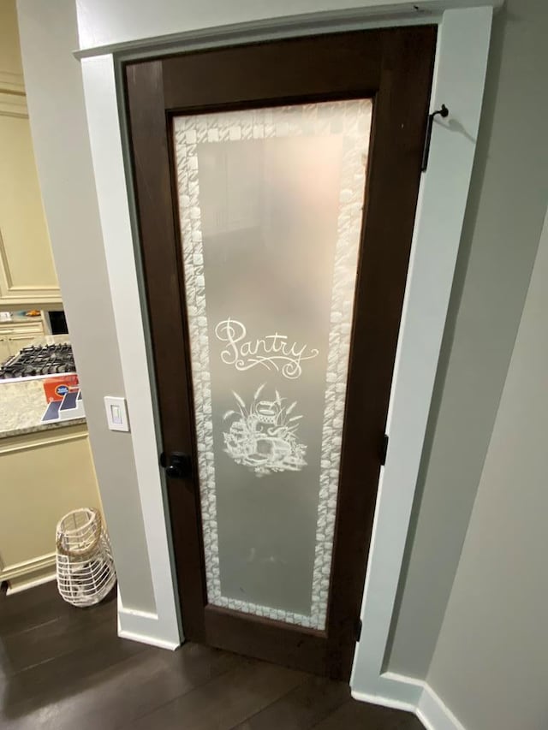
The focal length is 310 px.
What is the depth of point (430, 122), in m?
0.675
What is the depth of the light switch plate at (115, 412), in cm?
106.3
